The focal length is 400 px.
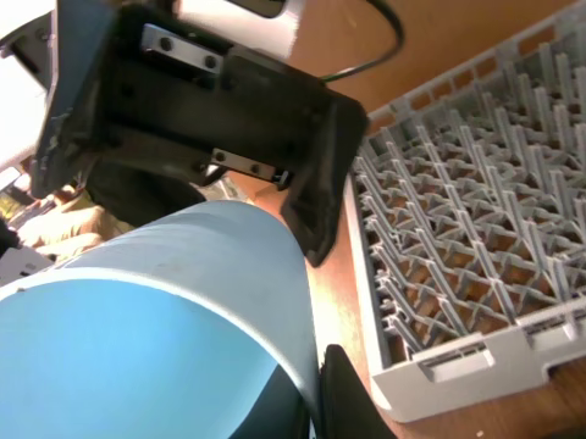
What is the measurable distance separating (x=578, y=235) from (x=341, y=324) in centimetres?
31.6

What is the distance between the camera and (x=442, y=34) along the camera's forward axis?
0.752 metres

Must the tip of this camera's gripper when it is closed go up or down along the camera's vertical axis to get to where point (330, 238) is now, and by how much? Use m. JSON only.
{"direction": "up", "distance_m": 0.027}

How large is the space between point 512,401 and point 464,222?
0.748 feet

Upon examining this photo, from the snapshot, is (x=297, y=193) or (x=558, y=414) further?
(x=558, y=414)

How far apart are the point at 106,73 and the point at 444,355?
344 mm

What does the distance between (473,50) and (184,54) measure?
30.05 inches

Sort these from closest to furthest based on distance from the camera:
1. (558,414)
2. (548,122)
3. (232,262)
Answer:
(232,262), (558,414), (548,122)

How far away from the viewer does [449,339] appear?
44.2 centimetres

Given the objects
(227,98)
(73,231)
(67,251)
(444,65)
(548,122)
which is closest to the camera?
(227,98)

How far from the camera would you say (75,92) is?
133 millimetres

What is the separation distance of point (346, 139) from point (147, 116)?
0.313 feet

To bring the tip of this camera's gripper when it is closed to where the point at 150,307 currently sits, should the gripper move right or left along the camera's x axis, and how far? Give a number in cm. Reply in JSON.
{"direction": "left", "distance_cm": 5.0}

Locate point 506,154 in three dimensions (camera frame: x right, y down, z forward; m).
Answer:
(0.317, -0.097, 0.570)

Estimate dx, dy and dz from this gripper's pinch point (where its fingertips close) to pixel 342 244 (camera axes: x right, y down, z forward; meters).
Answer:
(0.080, 0.008, 0.579)

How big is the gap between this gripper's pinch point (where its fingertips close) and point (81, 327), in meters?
0.067

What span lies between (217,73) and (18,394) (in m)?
0.142

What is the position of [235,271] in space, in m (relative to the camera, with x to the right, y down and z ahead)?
(-0.013, 0.011, 0.089)

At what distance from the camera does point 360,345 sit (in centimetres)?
51.7

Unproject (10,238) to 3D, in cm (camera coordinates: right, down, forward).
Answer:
(-26.3, 1.8, 38.0)

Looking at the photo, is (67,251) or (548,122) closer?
(548,122)

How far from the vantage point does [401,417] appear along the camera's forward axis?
413 mm

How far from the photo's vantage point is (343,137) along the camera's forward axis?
6.97 inches

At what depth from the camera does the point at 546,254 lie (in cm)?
43.3

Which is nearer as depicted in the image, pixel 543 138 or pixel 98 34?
pixel 98 34

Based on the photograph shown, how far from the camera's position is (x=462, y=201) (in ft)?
1.780

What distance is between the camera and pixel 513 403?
37.4 centimetres
